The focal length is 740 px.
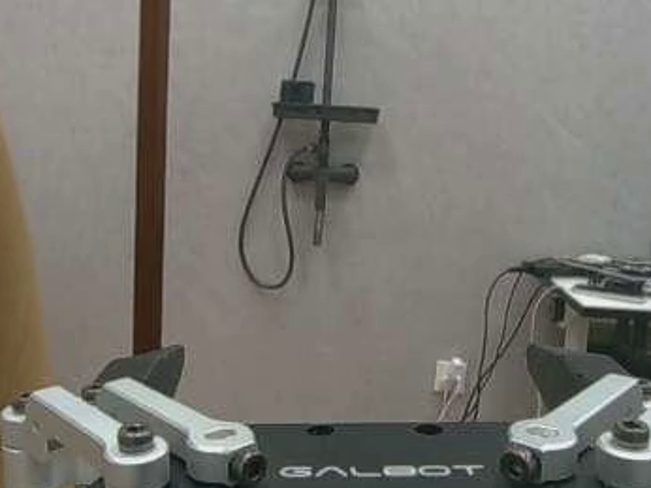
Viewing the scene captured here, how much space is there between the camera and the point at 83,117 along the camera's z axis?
1991 millimetres

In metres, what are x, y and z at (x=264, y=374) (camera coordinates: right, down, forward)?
(-0.171, 0.359, 2.098)

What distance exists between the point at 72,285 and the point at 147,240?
95.2cm

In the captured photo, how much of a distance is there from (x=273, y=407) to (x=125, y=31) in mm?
1108

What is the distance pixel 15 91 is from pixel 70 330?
678mm

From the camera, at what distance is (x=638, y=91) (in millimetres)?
1943

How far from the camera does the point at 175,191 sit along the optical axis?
2.002m

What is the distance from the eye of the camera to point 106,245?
6.720ft

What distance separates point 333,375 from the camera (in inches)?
82.41

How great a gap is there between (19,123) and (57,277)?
17.14 inches

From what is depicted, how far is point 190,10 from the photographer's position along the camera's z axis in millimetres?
1935

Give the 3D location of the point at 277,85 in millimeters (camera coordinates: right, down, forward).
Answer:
(-129, -425, 1962)

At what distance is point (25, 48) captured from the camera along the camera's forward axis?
1964 millimetres

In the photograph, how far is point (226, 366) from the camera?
6.878 feet

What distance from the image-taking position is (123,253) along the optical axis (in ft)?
6.692

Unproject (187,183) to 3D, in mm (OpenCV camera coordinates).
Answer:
(-377, -166, 2013)

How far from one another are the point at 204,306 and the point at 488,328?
782 millimetres

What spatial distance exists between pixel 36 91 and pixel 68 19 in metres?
0.213
